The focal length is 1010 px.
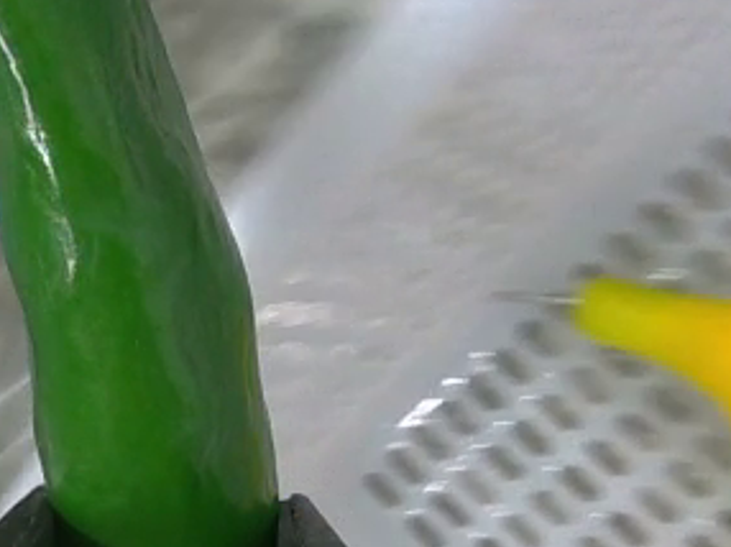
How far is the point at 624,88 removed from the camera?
0.246m

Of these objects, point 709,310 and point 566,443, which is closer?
point 709,310

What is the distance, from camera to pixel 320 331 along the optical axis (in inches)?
10.70

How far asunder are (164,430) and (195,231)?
0.077 feet

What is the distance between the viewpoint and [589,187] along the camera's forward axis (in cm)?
25.0

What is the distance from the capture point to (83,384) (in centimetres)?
11.3

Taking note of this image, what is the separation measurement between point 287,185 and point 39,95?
16.4 centimetres

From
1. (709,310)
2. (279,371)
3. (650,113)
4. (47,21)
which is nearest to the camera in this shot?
(47,21)

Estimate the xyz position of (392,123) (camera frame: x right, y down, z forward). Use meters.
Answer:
(0.006, -0.037, 0.261)

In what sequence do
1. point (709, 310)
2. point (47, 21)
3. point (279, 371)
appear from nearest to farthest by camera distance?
point (47, 21), point (709, 310), point (279, 371)

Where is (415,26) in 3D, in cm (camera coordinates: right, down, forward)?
(1.1, -5.9, 25.7)

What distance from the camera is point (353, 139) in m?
0.264

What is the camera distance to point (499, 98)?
253 millimetres

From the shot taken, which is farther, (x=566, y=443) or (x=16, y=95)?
(x=566, y=443)

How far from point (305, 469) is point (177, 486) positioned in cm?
16.4

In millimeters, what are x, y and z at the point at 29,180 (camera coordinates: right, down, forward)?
(-37, -10, 108)

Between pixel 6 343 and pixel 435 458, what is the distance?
0.448 ft

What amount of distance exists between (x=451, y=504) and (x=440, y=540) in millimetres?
10

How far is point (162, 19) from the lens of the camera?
0.896 feet

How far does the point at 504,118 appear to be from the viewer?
0.254 meters

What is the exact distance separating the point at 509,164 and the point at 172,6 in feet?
0.324

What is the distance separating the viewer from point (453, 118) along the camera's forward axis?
0.843 feet

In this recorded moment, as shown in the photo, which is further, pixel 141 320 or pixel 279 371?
pixel 279 371
